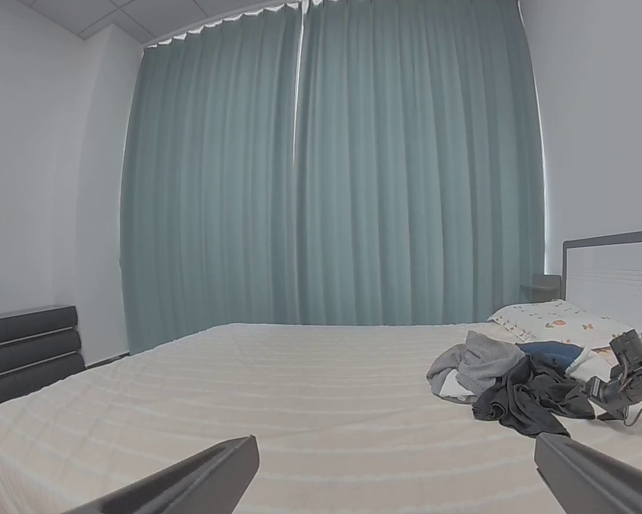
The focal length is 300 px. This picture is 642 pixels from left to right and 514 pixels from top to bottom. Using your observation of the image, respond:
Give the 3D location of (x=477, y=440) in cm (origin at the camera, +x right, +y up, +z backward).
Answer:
(27.4, -33.6, -43.9)

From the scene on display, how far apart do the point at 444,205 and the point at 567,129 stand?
0.885 meters

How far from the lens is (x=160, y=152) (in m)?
2.445

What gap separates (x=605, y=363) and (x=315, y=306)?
5.587ft

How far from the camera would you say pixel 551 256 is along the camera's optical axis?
1523 mm

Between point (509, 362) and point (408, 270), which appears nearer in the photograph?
point (509, 362)

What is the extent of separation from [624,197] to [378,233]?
138.7cm

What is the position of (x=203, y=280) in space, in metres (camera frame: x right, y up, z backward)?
(-0.899, -0.167, -2.296)

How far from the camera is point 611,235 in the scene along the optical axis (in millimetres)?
930

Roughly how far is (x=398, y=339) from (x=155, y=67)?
3.133m

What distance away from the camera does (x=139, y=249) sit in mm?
2483

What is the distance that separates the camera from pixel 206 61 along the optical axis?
7.762 feet

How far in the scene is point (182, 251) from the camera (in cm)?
235.6

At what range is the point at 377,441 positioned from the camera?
0.494m

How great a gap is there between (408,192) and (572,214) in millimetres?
1006

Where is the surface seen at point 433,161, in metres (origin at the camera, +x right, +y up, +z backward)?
(0.705, 0.635, -1.846)

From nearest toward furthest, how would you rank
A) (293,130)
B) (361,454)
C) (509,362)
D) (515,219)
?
(361,454), (509,362), (515,219), (293,130)

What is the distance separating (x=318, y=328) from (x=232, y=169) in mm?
1355

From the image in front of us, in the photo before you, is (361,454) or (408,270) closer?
(361,454)

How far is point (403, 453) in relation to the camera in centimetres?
44.6

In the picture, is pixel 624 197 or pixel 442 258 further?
pixel 442 258

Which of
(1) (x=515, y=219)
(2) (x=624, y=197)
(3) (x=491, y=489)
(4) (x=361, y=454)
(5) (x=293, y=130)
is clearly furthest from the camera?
(5) (x=293, y=130)

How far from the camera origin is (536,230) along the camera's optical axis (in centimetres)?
166.8
